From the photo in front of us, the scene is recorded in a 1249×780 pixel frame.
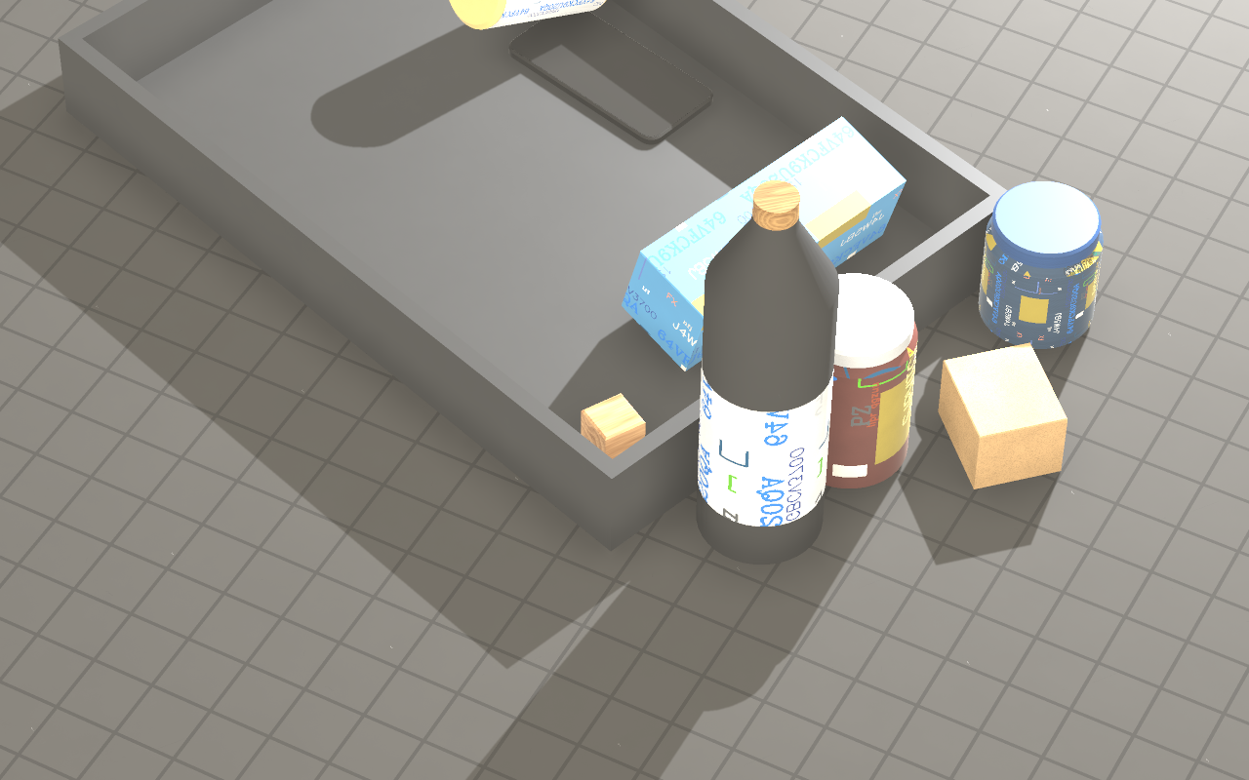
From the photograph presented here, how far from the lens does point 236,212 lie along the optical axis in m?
3.03

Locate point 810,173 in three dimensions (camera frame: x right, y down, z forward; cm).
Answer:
(13.4, -15.6, 300.2)

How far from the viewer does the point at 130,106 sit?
3.07m

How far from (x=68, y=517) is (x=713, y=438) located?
0.46 metres

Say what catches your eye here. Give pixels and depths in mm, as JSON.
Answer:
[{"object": "bottle", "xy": [766, 385], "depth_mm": 2728}, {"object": "phone", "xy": [612, 75], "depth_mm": 3177}]

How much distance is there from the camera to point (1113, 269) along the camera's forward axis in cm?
305.7

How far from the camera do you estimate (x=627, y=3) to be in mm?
3232

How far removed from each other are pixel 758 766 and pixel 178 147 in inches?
26.30

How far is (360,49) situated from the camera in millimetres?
3206

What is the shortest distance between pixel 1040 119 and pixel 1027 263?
0.26m

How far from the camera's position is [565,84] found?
10.399ft

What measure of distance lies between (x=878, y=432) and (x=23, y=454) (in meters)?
0.60

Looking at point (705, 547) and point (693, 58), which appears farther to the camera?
point (693, 58)

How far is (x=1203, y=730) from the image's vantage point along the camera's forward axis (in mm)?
2766

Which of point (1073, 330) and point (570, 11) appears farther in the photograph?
point (570, 11)

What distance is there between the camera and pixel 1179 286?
304.7 centimetres

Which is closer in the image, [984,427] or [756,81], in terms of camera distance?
[984,427]

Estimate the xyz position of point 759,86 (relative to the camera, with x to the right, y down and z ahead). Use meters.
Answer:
(0.102, -0.230, 3.154)
